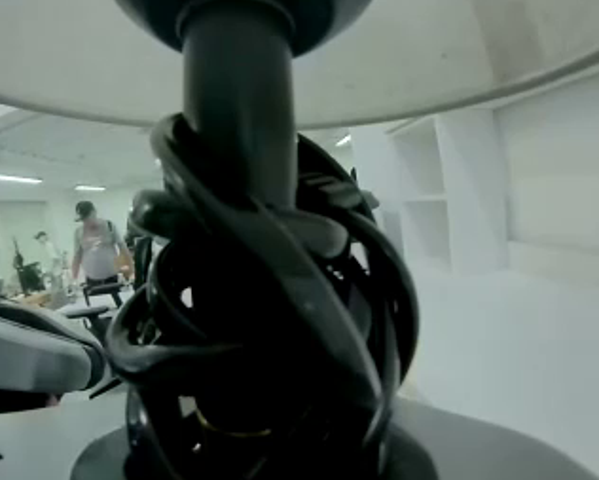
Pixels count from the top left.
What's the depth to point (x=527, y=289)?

0.667 meters

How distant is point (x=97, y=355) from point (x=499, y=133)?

1.074 meters

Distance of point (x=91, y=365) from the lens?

0.123 meters

